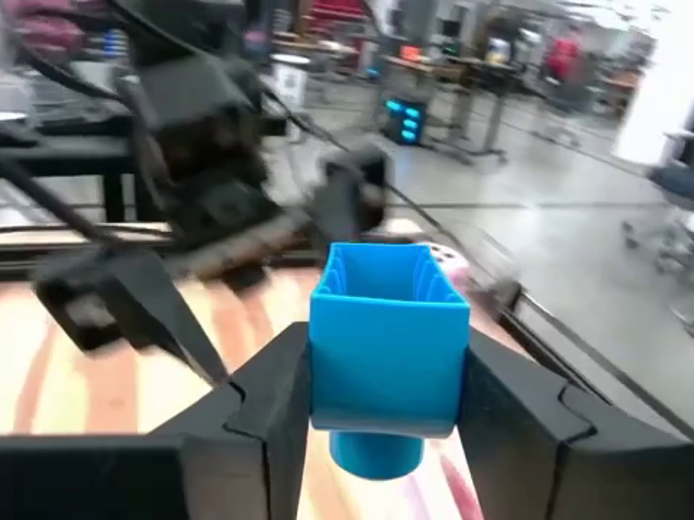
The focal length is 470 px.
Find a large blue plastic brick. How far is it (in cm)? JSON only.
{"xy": [390, 310], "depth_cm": 9.2}
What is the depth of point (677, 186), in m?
3.320
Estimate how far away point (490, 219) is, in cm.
374.2
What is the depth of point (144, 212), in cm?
110.4
